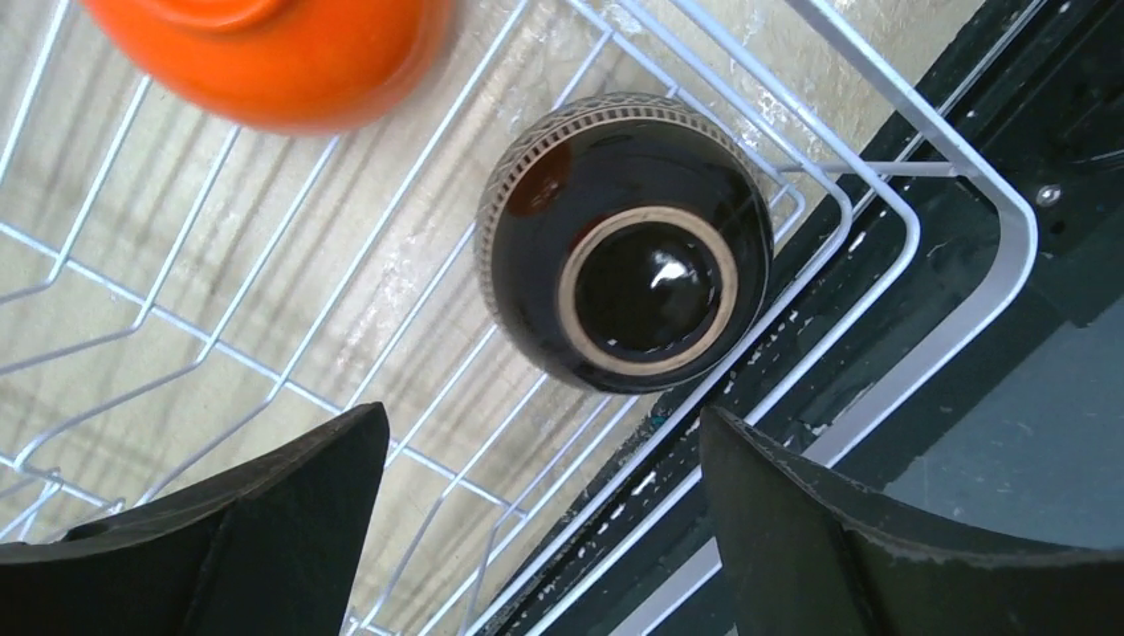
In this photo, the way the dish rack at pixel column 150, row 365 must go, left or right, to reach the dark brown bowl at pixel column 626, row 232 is right.
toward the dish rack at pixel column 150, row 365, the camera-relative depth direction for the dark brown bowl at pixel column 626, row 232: farther
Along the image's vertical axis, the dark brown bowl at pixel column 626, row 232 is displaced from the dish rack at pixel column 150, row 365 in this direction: up.
